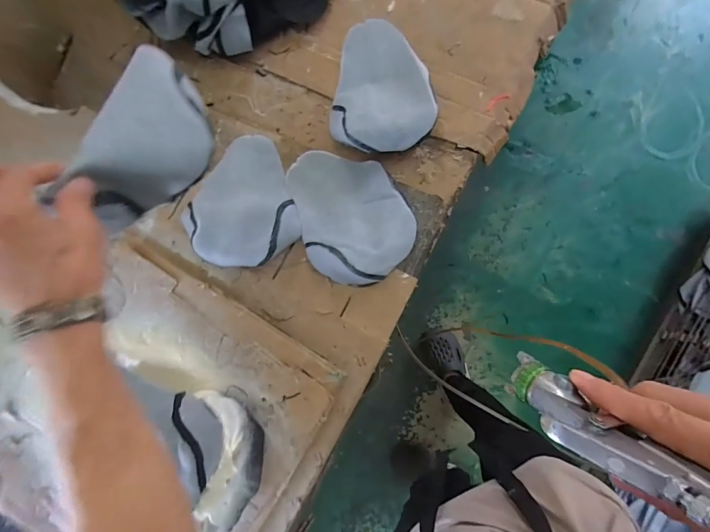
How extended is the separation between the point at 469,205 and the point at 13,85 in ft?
4.303

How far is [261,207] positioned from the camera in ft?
2.060

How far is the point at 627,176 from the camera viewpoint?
1.343m

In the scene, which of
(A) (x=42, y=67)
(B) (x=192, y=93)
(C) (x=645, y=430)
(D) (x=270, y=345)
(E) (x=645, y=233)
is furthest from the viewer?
(E) (x=645, y=233)

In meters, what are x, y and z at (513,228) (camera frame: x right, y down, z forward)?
(0.594, -0.140, 1.324)

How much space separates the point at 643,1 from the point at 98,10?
1.934m

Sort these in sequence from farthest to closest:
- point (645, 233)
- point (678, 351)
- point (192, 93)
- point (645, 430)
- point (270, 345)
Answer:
point (645, 233), point (678, 351), point (270, 345), point (192, 93), point (645, 430)

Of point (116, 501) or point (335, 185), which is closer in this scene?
point (116, 501)

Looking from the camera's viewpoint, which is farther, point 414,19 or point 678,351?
point 678,351

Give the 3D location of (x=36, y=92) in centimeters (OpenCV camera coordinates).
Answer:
(-69.0, -37.6, 76.7)

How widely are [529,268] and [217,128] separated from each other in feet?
3.726

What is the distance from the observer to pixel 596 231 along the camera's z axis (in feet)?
4.295

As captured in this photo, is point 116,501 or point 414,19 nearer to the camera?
point 116,501

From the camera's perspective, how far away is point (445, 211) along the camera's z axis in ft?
2.183

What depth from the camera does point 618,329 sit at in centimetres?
122.6

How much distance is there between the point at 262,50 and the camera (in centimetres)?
75.1

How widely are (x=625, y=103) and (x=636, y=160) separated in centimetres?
23.0

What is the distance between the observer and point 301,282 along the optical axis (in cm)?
64.6

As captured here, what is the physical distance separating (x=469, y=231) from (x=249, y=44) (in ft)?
3.155

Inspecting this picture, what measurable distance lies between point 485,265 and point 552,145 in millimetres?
541

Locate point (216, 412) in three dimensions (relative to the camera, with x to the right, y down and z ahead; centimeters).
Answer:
(-22.1, 23.4, 56.6)

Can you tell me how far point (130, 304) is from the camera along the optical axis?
2.170 ft

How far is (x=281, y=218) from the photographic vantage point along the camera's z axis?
2.043 ft
